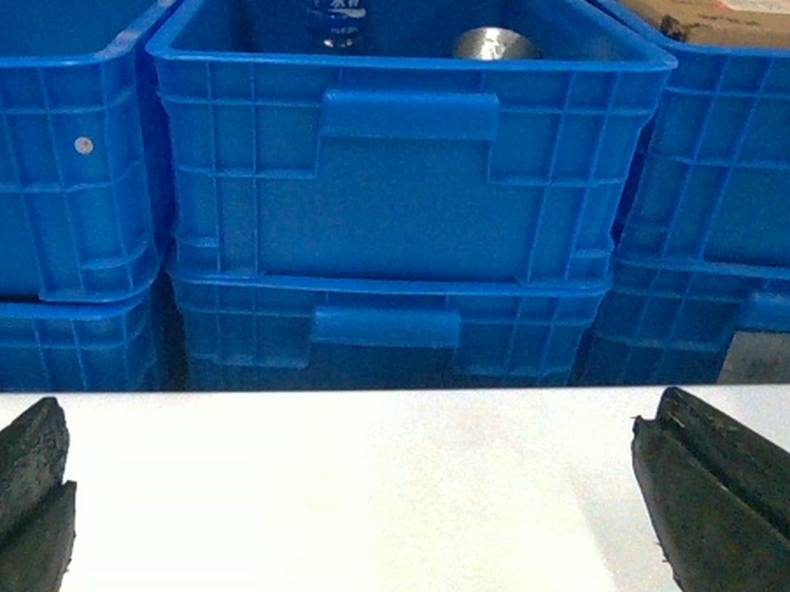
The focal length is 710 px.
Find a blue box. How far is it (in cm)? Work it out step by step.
Pixel: (402, 160)
Endpoints: (165, 106), (644, 122)
Size in pixels = √((644 − 165)² + (122 − 106)²) = 479 px
Real size ≈ 29.6 cm
Distance = focal length × real size / size in pixels = 710 × 29.6 / 479 = 43.9 cm
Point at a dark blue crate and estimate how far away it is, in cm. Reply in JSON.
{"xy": [741, 181], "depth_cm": 48.9}
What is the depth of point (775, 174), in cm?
48.4
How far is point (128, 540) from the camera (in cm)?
37.8
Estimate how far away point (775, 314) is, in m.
0.522
